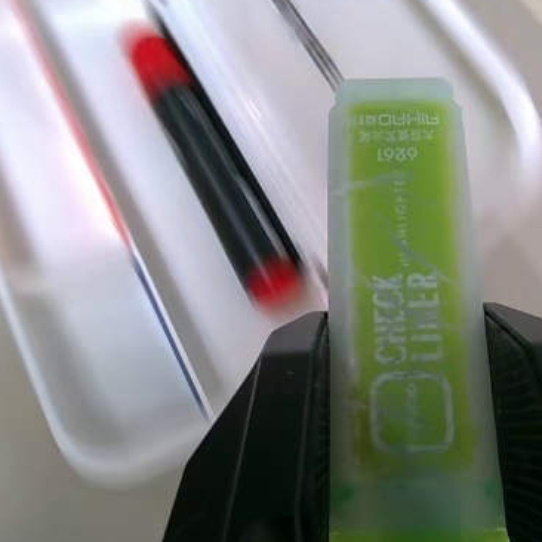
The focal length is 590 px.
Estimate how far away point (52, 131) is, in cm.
21.1
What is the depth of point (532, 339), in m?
0.076
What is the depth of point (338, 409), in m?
0.081
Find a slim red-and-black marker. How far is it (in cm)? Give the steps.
Location: (265, 268)
Edge pixels: (190, 177), (227, 156)
Apparent span = sqrt((227 - 190)^2 + (177 - 156)^2) = 43 px
True span ≈ 1.5 cm
Depth = focal length * true span / apparent span = 590 * 1.5 / 43 = 20.6 cm
